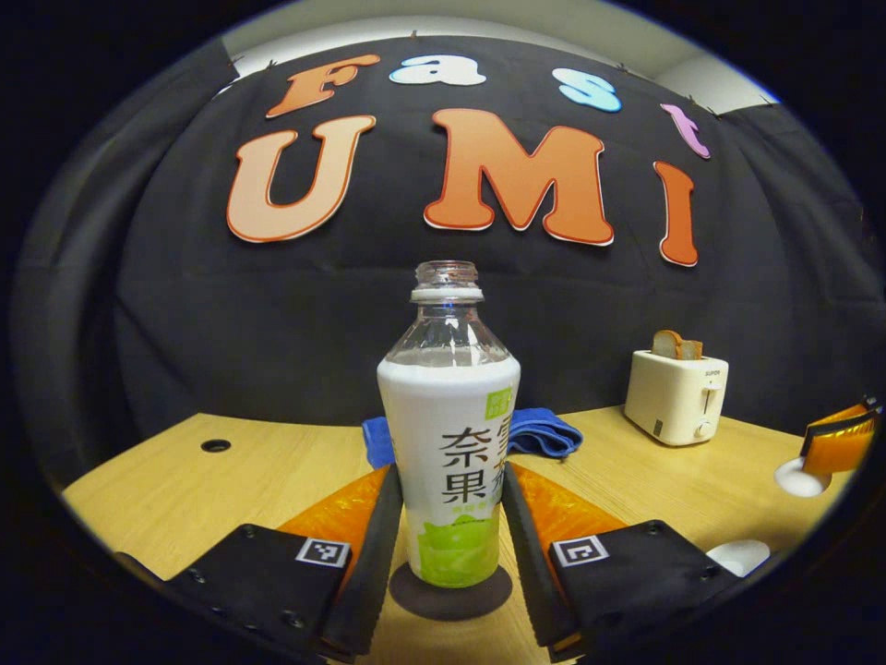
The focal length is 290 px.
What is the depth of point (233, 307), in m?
0.432
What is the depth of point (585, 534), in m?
0.070
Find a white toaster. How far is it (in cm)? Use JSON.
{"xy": [676, 386], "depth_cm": 37.1}
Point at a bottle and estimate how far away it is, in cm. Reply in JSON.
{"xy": [450, 372], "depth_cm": 9.7}
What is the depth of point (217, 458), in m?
0.307
